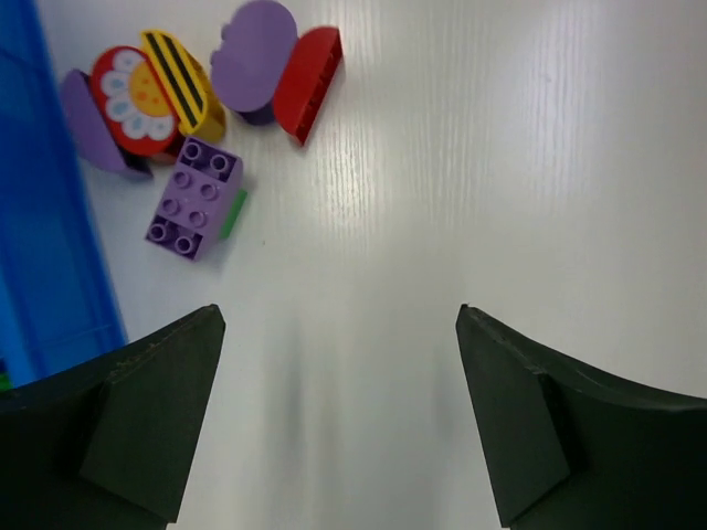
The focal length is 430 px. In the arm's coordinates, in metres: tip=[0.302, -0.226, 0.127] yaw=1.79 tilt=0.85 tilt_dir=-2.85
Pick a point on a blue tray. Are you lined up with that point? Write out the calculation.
Blue tray: at (60, 319)
Where the gripper would land if lowered straight down: (363, 290)
Gap right in the image ≈ -0.157 m
Gap up in the image ≈ -0.010 m
Image right, in the arm's axes = (cos(yaw), sin(yaw)) = (cos(1.79), sin(1.79)) = (-0.217, 0.976)
Image up, in the arm's axes = (-sin(yaw), cos(yaw)) = (-0.976, -0.217)
Move = gap right · image right + gap up · image up = -0.157 · (-0.217, 0.976) + (-0.010) · (-0.976, -0.217) = (0.044, -0.151) m
Goal = tip + move = (0.302, -0.226) + (0.044, -0.151) = (0.346, -0.377) m
Length of the move = √(0.044² + (-0.151)²) = 0.157 m
Lined up (within 0.02 m)? 0.157 ≥ 0.02, so no
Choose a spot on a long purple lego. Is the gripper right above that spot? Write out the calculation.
Long purple lego: at (197, 201)
Where the gripper would land if lowered straight down: (363, 290)
Gap right in the image ≈ -0.087 m
Gap up in the image ≈ 0.052 m
Image right, in the arm's axes = (cos(yaw), sin(yaw)) = (cos(1.79), sin(1.79)) = (-0.217, 0.976)
Image up, in the arm's axes = (-sin(yaw), cos(yaw)) = (-0.976, -0.217)
Move = gap right · image right + gap up · image up = -0.087 · (-0.217, 0.976) + 0.052 · (-0.976, -0.217) = (-0.032, -0.096) m
Goal = tip + move = (0.302, -0.226) + (-0.032, -0.096) = (0.270, -0.322) m
Length of the move = √((-0.032)² + (-0.096)²) = 0.101 m
Lined up (within 0.02 m)? 0.101 ≥ 0.02, so no
